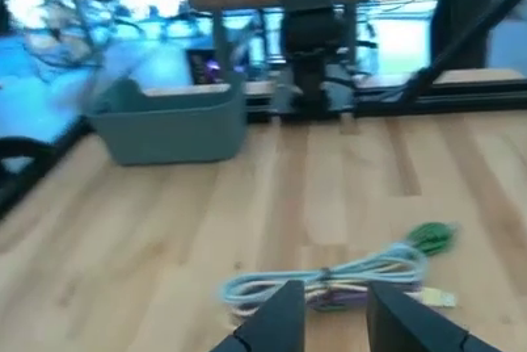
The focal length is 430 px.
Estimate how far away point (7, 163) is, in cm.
61.1
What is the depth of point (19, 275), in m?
0.43
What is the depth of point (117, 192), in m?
0.54
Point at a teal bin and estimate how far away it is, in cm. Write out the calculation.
Location: (175, 128)
Opposite edges: (92, 123), (246, 116)
Span in pixels = sqrt((246 - 92)^2 + (123 - 116)^2) = 154 px
Physical span ≈ 20.1 cm
Distance from the camera = focal length * physical span / span in pixels = 430 * 20.1 / 154 = 56.1 cm
